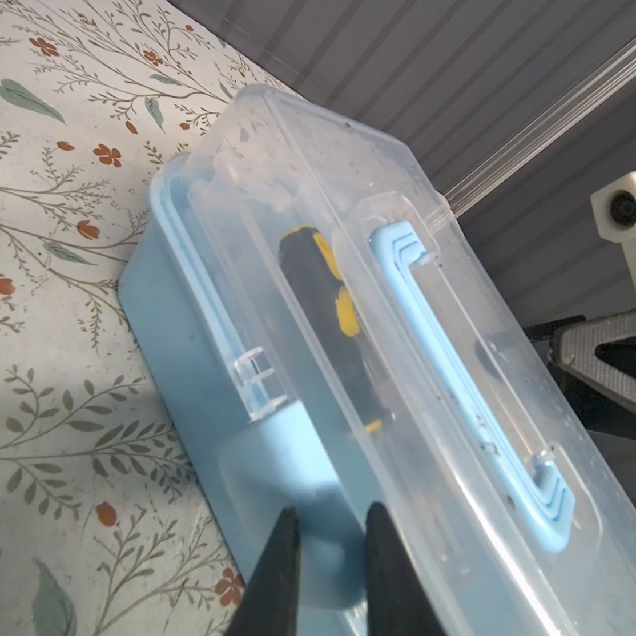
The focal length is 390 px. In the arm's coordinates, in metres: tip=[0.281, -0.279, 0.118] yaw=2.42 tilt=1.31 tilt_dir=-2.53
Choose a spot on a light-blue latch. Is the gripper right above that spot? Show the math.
Light-blue latch: at (317, 474)
Where the gripper would land: (151, 595)
Offset right in the picture ~ -0.001 m
Offset up in the picture ~ 0.012 m
Picture right, in the arm's axes = (cos(yaw), sin(yaw)) = (cos(2.42), sin(2.42)) = (-0.751, 0.661)
Picture up, in the arm's axes = (-sin(yaw), cos(yaw)) = (-0.661, -0.751)
Move = offset right * picture right + offset up * picture up = -0.001 * (-0.751, 0.661) + 0.012 * (-0.661, -0.751) = (-0.007, -0.010) m
Goal = tip + move = (0.281, -0.279) + (-0.007, -0.010) = (0.274, -0.289) m
Length of the move = sqrt((-0.007)**2 + (-0.010)**2) = 0.012 m
Lined up (within 0.02 m)? 0.012 < 0.02, so yes
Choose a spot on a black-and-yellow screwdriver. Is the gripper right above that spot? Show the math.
Black-and-yellow screwdriver: at (317, 273)
Where the gripper would land: (151, 595)
Offset right in the picture ~ -0.015 m, after correcting for the viewing angle (in raw pixels, the point is right of the landing spot)
Offset up in the picture ~ 0.065 m
Picture right, in the arm's axes = (cos(yaw), sin(yaw)) = (cos(2.42), sin(2.42)) = (-0.751, 0.661)
Picture up, in the arm's axes = (-sin(yaw), cos(yaw)) = (-0.661, -0.751)
Move = offset right * picture right + offset up * picture up = -0.015 * (-0.751, 0.661) + 0.065 * (-0.661, -0.751) = (-0.032, -0.059) m
Goal = tip + move = (0.281, -0.279) + (-0.032, -0.059) = (0.249, -0.338) m
Length of the move = sqrt((-0.032)**2 + (-0.059)**2) = 0.067 m
Lined up (within 0.02 m)? 0.067 >= 0.02, so no
